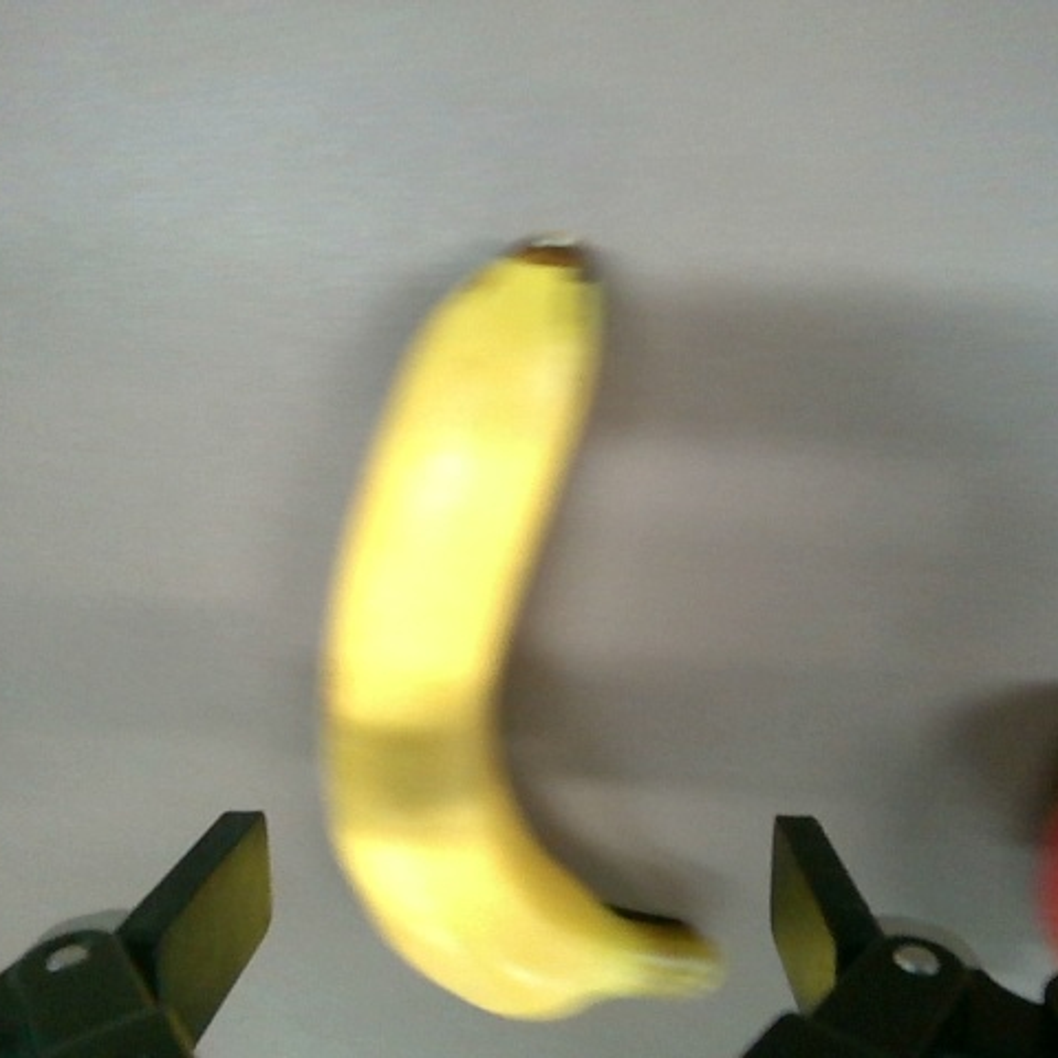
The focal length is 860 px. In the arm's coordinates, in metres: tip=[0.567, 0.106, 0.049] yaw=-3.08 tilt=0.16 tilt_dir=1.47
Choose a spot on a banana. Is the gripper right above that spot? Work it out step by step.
Banana: pixel (461, 891)
Where the gripper would land: (539, 725)
Offset right in the picture ≈ -0.017 m
Offset up in the picture ≈ -0.024 m
Picture right, in the arm's axes = (cos(yaw), sin(yaw)) = (cos(-3.08), sin(-3.08)) = (-0.998, -0.062)
Picture up, in the arm's axes = (-sin(yaw), cos(yaw)) = (0.062, -0.998)
Move = offset right * picture right + offset up * picture up = -0.017 * (-0.998, -0.062) + (-0.024) * (0.062, -0.998) = (0.015, 0.025) m
New position = tip + move = (0.567, 0.106) + (0.015, 0.025) = (0.582, 0.131) m
Distance to move = sqrt(0.015^2 + 0.025^2) = 0.029 m
Lined up (within 0.02 m)? 0.029 >= 0.02, so no
